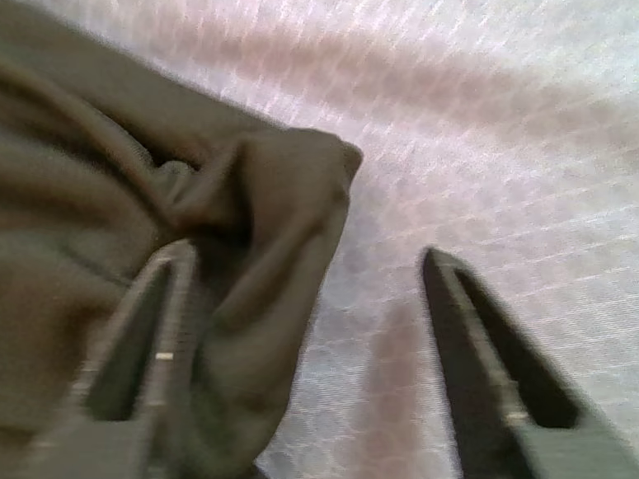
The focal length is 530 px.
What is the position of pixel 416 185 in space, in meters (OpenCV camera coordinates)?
(0.025, -0.014, 0.143)

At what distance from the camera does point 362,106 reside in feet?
0.481

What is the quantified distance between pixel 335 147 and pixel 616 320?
0.083m

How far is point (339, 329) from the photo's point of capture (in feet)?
0.450

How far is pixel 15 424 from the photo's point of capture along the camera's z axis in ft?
0.389

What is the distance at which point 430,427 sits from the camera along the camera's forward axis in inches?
5.25

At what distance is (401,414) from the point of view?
13.3 centimetres

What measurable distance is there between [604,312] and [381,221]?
5.9 centimetres

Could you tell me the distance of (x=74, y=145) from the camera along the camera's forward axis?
0.409 ft

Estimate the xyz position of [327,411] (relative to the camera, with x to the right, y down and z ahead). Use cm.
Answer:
(0.2, 4.3, 13.3)

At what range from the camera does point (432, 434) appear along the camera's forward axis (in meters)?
0.133

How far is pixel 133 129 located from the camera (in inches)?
4.85

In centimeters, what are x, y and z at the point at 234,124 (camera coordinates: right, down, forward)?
(-2.0, -2.6, 12.2)

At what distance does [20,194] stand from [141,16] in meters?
0.062

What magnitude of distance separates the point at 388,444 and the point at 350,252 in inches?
1.93

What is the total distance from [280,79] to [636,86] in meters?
0.090

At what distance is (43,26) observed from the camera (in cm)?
12.8

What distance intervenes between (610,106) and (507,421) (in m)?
0.103
